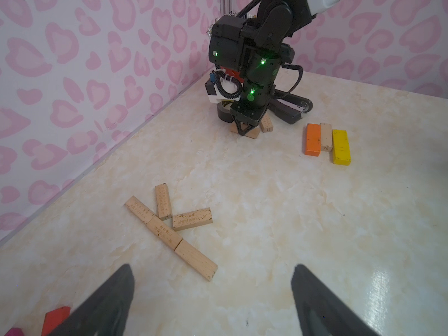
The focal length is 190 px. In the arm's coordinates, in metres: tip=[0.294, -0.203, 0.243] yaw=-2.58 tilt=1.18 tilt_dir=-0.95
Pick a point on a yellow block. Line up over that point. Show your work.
Yellow block: pixel (342, 152)
Going straight down, the gripper lands at: (233, 315)
Error right in the image: about 0.251 m
Error up in the image: about 0.258 m
Image right, in the arm's axes = (cos(yaw), sin(yaw)) = (cos(-2.58), sin(-2.58)) = (-0.846, -0.533)
Image up, in the arm's axes = (-sin(yaw), cos(yaw)) = (0.533, -0.846)
Move = error right * image right + error up * image up = 0.251 * (-0.846, -0.533) + 0.258 * (0.533, -0.846) = (-0.075, -0.352) m
New position = tip + move = (0.294, -0.203) + (-0.075, -0.352) = (0.219, -0.555) m
Length of the move = sqrt((-0.075)^2 + (-0.352)^2) = 0.360 m
Lined up before moving (within 0.02 m)? 0.360 >= 0.02, so no
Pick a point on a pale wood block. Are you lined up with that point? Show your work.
Pale wood block: pixel (200, 217)
Going straight down, the gripper lands at: (233, 315)
Error right in the image: about -0.052 m
Error up in the image: about 0.139 m
Image right, in the arm's axes = (cos(yaw), sin(yaw)) = (cos(-2.58), sin(-2.58)) = (-0.846, -0.533)
Image up, in the arm's axes = (-sin(yaw), cos(yaw)) = (0.533, -0.846)
Move = error right * image right + error up * image up = -0.052 * (-0.846, -0.533) + 0.139 * (0.533, -0.846) = (0.118, -0.090) m
New position = tip + move = (0.294, -0.203) + (0.118, -0.090) = (0.412, -0.293) m
Length of the move = sqrt(0.118^2 + (-0.090)^2) = 0.148 m
Lined up (within 0.02 m)? 0.148 >= 0.02, so no
